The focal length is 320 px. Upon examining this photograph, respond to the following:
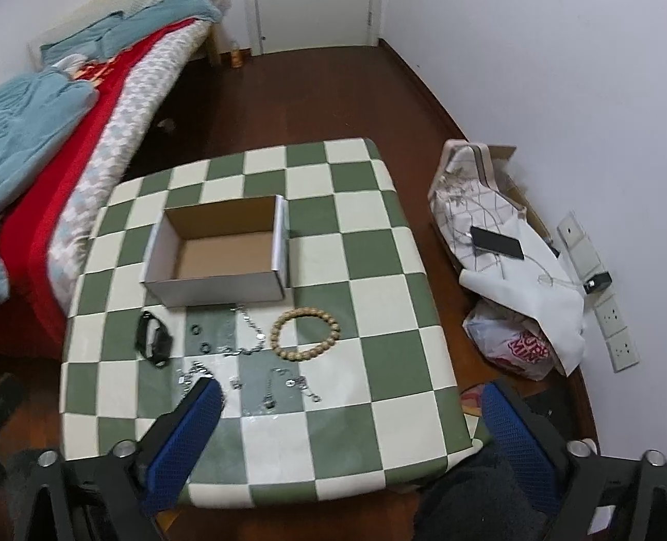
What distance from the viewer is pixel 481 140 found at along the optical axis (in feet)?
3.52

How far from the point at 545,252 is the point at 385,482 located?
71.4 centimetres

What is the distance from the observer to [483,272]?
714 mm

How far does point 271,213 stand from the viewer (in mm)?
429

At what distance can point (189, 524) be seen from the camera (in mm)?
546

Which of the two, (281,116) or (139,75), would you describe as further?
(281,116)

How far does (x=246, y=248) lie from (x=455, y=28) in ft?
4.32

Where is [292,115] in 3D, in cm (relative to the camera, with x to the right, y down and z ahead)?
(-20.6, -74.8, 139.5)

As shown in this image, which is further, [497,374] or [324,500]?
[497,374]

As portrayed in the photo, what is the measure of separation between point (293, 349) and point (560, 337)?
0.57 m

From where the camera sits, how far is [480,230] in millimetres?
751

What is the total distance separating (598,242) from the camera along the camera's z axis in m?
0.58

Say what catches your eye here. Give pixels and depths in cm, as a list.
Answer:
- empty box (219, 254): 43.9 cm
- checkered table (395, 311): 39.1 cm

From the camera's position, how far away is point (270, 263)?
429 mm

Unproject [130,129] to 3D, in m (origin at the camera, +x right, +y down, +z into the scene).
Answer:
(-0.569, -0.401, 0.689)

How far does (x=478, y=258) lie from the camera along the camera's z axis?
28.90 inches

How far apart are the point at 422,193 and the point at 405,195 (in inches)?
2.69

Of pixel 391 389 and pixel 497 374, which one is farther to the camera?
pixel 497 374
